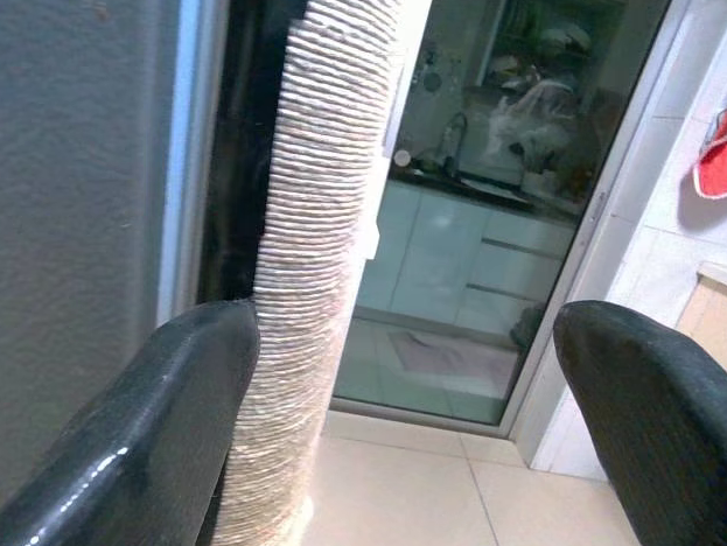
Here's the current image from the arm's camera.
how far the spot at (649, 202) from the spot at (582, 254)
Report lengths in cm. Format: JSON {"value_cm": 20.2}
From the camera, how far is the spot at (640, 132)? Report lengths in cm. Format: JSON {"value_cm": 102.7}
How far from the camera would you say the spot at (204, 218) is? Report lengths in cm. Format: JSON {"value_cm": 10.8}
